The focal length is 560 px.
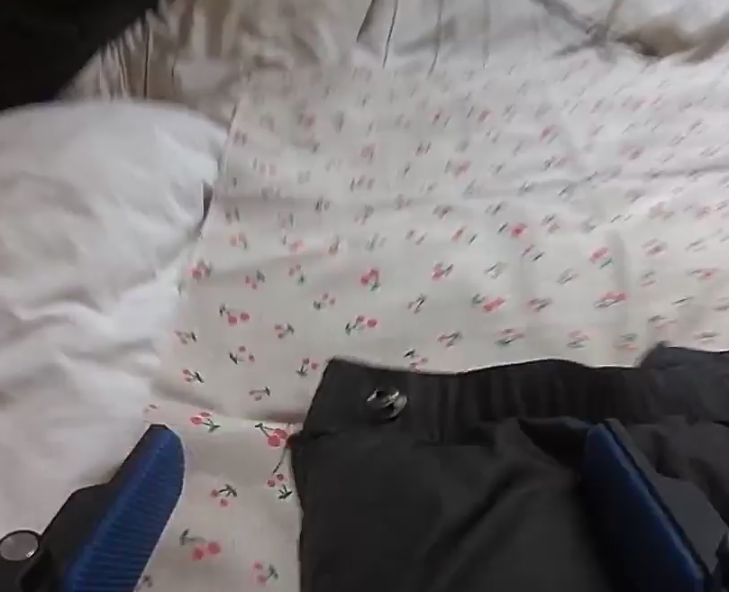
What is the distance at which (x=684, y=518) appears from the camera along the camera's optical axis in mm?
78

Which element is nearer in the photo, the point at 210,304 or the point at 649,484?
the point at 649,484

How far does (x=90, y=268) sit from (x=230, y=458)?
16.3 cm

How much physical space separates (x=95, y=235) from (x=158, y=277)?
5.5 cm

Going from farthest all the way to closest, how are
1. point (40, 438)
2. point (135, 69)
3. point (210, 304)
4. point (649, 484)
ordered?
1. point (135, 69)
2. point (210, 304)
3. point (40, 438)
4. point (649, 484)

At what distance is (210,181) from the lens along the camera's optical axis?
0.434m

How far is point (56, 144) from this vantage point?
37.6 centimetres

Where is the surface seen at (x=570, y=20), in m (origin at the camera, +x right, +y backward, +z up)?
(0.245, -0.576, 0.329)

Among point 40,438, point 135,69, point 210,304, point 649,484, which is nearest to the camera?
point 649,484

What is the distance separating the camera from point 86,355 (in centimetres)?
29.8

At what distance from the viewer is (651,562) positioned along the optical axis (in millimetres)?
80

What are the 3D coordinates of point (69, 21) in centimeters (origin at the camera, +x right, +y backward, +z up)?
(-31.9, -48.4, 29.1)

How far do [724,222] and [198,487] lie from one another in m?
0.367

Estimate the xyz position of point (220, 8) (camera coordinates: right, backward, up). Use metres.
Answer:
(-0.162, -0.545, 0.317)

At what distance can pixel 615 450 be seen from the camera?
0.106 meters

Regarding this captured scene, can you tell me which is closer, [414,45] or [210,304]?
[210,304]

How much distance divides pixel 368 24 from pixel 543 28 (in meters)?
0.205

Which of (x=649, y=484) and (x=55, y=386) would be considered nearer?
(x=649, y=484)

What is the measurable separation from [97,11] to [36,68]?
99mm

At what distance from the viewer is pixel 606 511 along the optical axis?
10.3cm

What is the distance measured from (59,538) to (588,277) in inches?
11.29

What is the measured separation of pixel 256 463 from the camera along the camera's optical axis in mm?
272

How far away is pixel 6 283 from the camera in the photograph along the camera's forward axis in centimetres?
27.8
